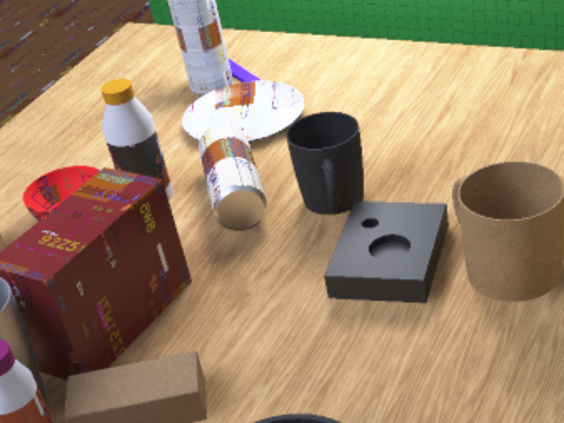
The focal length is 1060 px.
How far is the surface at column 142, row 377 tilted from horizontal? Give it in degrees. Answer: About 0 deg.
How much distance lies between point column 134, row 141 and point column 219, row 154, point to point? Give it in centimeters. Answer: About 8.4 centimetres.
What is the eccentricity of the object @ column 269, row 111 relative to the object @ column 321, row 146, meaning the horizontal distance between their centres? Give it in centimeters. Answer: About 21.3 centimetres.
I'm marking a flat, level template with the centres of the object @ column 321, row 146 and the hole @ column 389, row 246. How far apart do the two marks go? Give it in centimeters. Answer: About 14.2 centimetres.
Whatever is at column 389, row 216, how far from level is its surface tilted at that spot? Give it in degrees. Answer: About 0 deg.
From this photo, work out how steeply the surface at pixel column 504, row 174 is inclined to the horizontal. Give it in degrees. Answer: About 90 deg.
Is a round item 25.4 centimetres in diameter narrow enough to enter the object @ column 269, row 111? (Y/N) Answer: N.
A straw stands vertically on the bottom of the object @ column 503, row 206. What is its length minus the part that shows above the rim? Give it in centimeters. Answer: About 8.0 centimetres.
